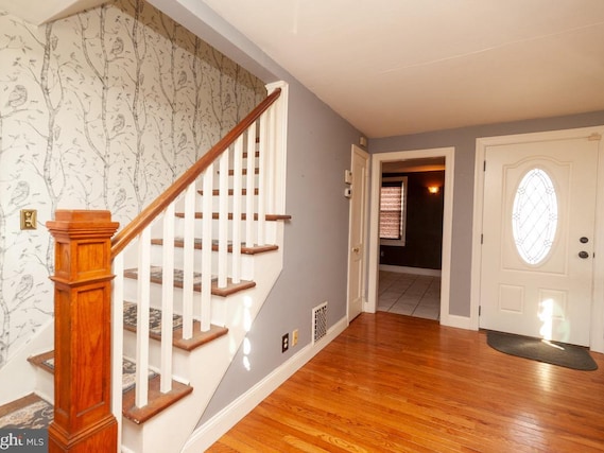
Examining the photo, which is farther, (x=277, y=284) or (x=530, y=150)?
(x=530, y=150)

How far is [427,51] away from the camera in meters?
1.86

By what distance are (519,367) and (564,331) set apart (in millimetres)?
924

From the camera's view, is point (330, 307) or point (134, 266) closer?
point (134, 266)

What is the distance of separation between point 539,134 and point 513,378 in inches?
92.1

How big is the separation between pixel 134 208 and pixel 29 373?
1.14 meters

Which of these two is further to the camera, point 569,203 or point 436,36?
point 569,203

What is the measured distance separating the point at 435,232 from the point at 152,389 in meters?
6.15

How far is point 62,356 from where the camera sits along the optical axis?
41.7 inches

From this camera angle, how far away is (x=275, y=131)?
215 cm

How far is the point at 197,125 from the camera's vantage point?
9.01 ft

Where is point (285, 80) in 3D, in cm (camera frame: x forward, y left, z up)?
(218, 12, 106)

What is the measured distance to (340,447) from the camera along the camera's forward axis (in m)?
1.60

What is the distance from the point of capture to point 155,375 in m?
1.60

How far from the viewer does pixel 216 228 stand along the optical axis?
7.80 feet

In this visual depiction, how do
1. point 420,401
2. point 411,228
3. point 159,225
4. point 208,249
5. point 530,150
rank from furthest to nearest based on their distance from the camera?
point 411,228 → point 530,150 → point 159,225 → point 420,401 → point 208,249

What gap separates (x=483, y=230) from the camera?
3226 millimetres

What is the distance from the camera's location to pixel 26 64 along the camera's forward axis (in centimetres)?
170

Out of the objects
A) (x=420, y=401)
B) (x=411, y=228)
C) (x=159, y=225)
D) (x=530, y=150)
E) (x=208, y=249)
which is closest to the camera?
(x=208, y=249)

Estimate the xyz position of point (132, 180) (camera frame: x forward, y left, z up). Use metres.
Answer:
(2.24, 1.24, 0.33)

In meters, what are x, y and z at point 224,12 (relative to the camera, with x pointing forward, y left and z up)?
(1.61, 0.41, 1.14)

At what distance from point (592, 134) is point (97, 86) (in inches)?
163

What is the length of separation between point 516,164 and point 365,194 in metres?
1.63
